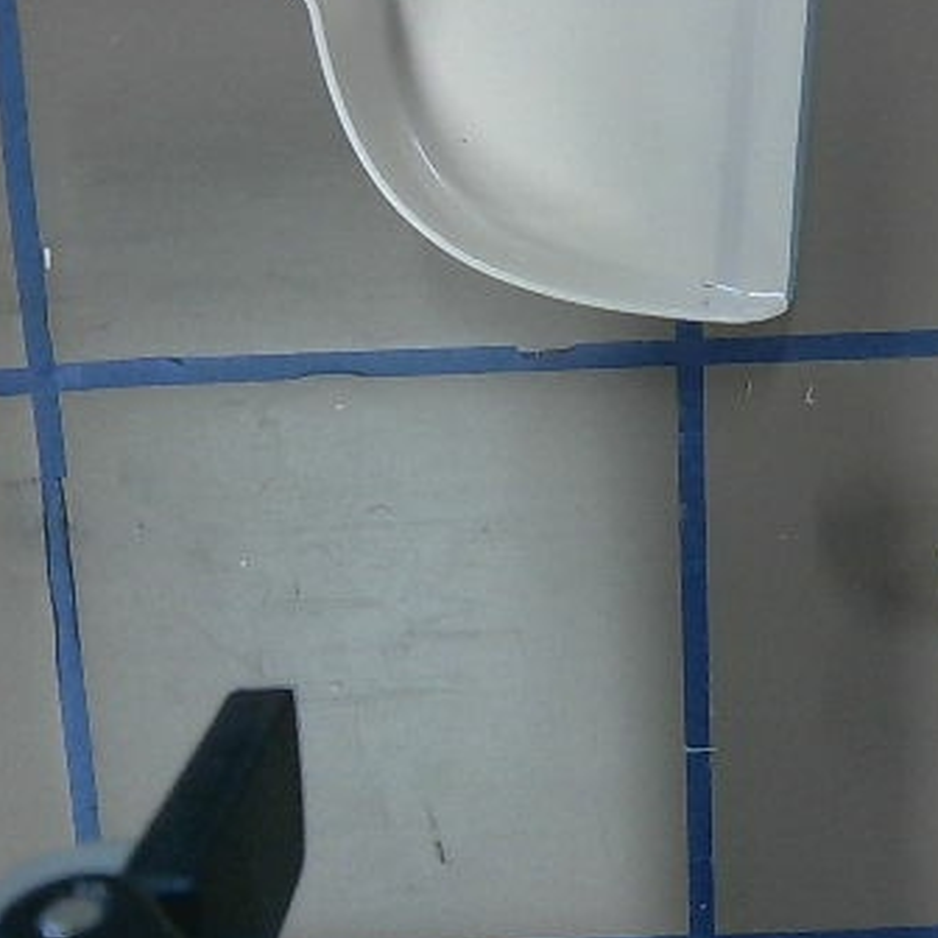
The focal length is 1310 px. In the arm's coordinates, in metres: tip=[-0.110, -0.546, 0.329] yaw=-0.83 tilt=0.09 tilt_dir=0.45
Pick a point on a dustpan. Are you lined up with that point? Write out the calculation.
Dustpan: pixel (576, 15)
Spot straight below the gripper: (626, 428)
Gap right in the picture ≈ -0.016 m
Gap up in the picture ≈ 0.146 m
Picture right, in the arm's axes = (cos(yaw), sin(yaw)) = (cos(-0.83), sin(-0.83)) = (0.675, -0.738)
Picture up, in the arm's axes = (-sin(yaw), cos(yaw)) = (0.738, 0.675)
Move = gap right × picture right + gap up × picture up = -0.016 × (0.675, -0.738) + 0.146 × (0.738, 0.675) = (0.097, 0.110) m
Target = tip + move = (-0.110, -0.546) + (0.097, 0.110) = (-0.013, -0.436) m
Length of the move = √(0.097² + 0.110²) = 0.147 m
Lined up (within 0.02 m)? 0.147 ≥ 0.02, so no
